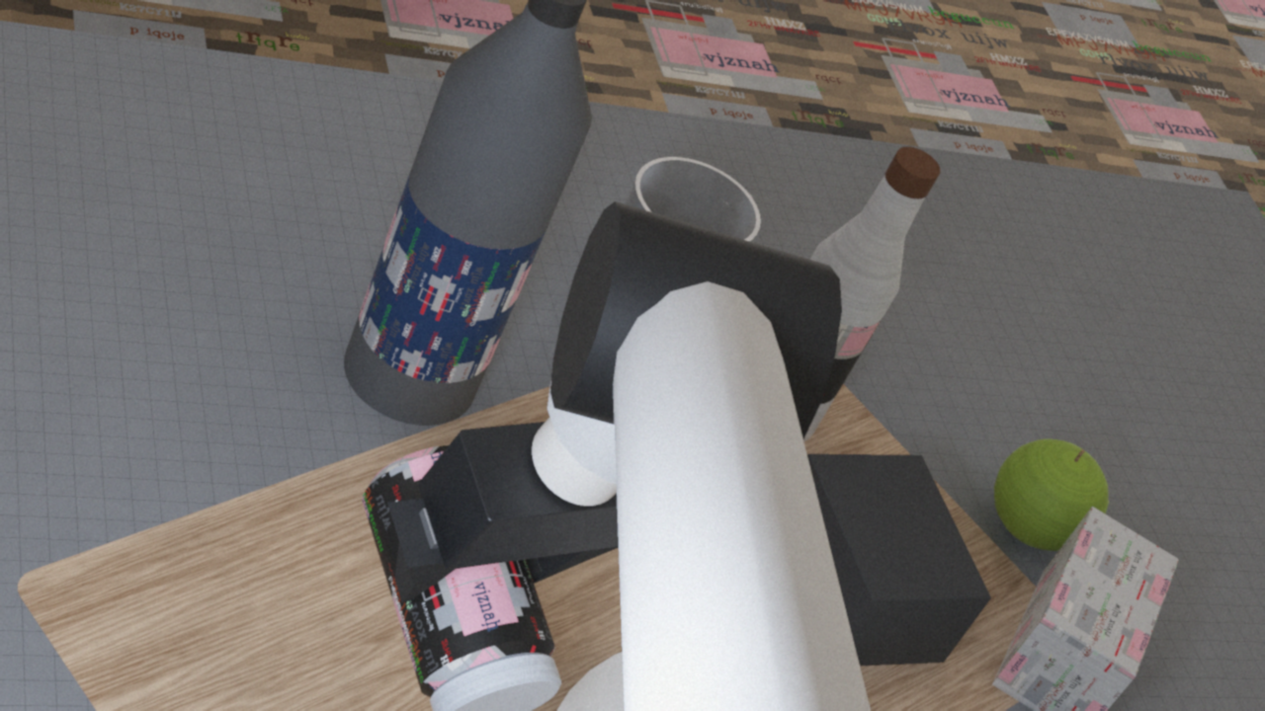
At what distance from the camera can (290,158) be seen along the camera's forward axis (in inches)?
56.43

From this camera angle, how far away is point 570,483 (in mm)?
899

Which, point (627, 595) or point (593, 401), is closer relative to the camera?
point (627, 595)

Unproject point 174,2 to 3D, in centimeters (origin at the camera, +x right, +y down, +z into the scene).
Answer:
(-56.2, -43.3, 251.5)

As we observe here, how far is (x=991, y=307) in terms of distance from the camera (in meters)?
1.598

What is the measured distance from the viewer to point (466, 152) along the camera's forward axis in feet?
3.784

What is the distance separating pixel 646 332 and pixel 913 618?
0.536 metres

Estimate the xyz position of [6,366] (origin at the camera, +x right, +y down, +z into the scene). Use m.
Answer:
(-0.370, 0.007, 1.211)

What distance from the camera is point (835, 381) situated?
1367 millimetres

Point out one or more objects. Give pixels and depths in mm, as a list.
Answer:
- box (896, 558): 1256 mm

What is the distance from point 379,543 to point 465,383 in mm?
276

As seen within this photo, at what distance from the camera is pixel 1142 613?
1.296m

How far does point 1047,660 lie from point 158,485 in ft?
1.811

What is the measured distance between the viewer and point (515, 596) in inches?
39.06

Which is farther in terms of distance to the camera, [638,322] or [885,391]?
[885,391]

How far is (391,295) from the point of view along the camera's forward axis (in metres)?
1.238

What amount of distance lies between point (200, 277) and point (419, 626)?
1.362 ft

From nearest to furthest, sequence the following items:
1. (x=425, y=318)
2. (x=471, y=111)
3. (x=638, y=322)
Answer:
(x=638, y=322) < (x=471, y=111) < (x=425, y=318)
